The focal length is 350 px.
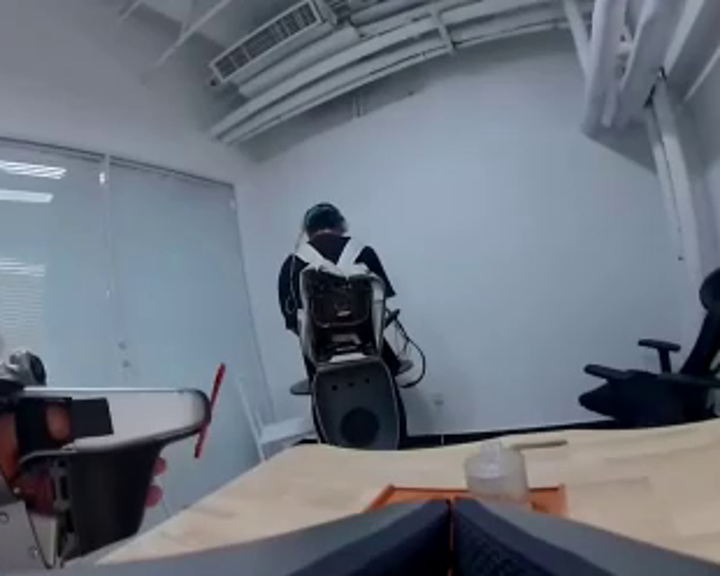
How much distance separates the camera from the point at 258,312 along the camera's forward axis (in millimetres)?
2911

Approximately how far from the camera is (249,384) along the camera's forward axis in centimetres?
269.3

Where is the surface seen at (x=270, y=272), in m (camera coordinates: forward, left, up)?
(2.917, 0.724, 0.125)

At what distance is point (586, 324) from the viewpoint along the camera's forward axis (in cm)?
180.2

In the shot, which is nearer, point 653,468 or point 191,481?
point 653,468

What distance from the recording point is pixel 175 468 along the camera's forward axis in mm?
2053

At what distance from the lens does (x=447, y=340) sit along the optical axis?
2.26m

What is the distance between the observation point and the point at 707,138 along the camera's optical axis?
3.705ft

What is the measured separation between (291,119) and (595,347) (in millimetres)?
2934

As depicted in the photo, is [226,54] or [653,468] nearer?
[653,468]

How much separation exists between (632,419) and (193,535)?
5.052 ft

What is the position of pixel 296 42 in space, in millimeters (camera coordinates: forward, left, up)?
(2113, 469, 1567)

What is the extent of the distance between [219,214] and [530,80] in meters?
2.43

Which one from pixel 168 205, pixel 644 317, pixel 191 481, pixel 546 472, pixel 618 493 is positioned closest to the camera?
pixel 618 493

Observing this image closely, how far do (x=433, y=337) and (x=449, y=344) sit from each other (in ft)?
0.40

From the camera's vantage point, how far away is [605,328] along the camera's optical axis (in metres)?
1.74

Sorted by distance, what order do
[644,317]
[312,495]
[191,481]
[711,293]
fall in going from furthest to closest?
[191,481] → [644,317] → [711,293] → [312,495]

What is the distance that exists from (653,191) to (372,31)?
2.00 metres

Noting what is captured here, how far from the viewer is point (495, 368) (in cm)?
209.4

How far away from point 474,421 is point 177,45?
3.19 m

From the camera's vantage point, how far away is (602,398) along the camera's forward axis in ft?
4.26

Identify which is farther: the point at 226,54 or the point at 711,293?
the point at 226,54

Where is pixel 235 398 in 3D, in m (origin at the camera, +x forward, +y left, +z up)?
(2.560, 0.941, -0.792)
